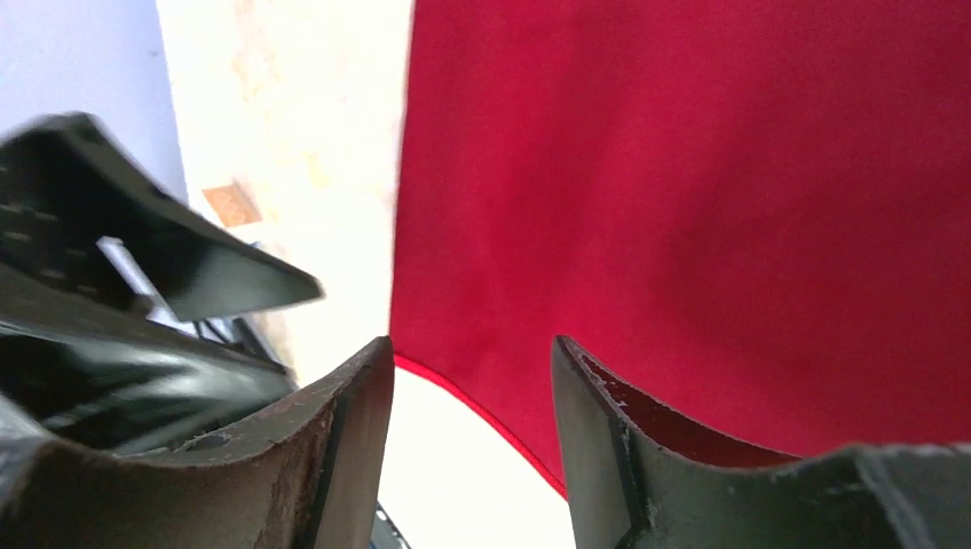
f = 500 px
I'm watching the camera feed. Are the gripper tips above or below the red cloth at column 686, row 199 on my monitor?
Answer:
below
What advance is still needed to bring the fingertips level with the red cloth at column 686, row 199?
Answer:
1.2 inches
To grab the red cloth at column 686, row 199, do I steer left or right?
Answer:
right
